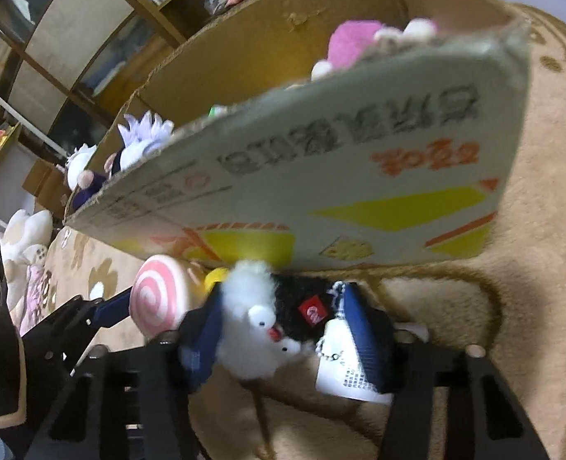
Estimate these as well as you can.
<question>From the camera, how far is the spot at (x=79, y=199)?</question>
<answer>0.131m</answer>
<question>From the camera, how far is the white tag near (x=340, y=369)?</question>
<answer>0.105m</answer>
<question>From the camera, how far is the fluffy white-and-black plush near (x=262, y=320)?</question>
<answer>0.104m</answer>
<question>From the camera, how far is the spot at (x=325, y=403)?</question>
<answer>0.110m</answer>
